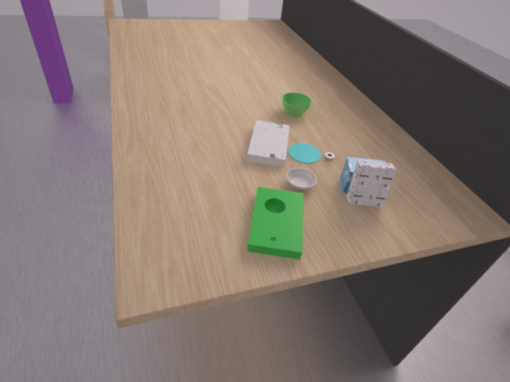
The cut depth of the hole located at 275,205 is 0.8 in.
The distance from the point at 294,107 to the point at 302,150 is 7.5 in.
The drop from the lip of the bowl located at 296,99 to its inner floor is 1.7 in.
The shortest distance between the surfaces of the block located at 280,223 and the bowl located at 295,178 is 0.9 in.
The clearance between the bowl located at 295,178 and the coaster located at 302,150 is 2.3 in.
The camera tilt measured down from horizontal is 42°.
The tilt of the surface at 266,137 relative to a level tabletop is 0°.
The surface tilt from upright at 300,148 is 90°.
